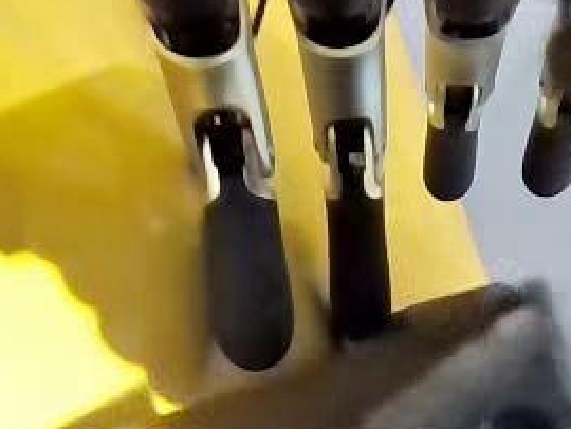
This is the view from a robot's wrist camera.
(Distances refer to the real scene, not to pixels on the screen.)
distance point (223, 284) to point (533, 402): 46 millimeters
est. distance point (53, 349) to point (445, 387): 44 millimeters
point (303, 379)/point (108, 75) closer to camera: point (303, 379)
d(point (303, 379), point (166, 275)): 26 millimeters
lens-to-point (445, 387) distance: 57 millimeters
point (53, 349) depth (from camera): 77 millimeters
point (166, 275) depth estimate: 89 millimeters
